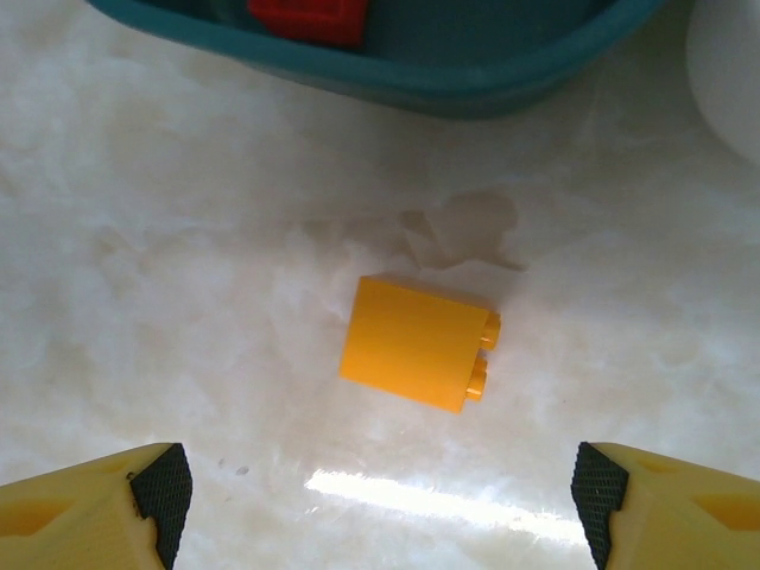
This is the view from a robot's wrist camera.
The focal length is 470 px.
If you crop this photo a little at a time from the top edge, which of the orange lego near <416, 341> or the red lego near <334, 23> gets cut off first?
The red lego.
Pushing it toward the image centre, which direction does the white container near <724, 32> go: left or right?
Left.
